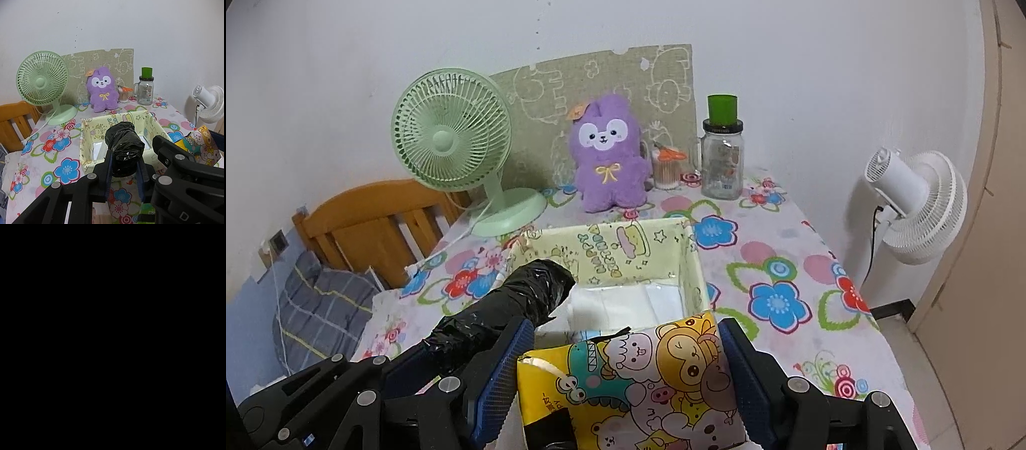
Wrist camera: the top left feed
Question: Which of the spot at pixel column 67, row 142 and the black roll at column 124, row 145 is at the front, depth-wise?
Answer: The black roll at column 124, row 145.

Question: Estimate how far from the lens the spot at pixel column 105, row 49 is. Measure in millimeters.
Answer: Roughly 554 mm.

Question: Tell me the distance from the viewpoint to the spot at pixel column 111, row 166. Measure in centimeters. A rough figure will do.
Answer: Roughly 9 cm.

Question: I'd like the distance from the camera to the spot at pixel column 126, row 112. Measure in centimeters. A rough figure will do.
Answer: Roughly 54 cm.

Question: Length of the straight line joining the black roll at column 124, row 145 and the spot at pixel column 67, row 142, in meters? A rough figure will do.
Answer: Roughly 0.35 m.

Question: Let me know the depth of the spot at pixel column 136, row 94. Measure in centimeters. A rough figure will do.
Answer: Roughly 60 cm.

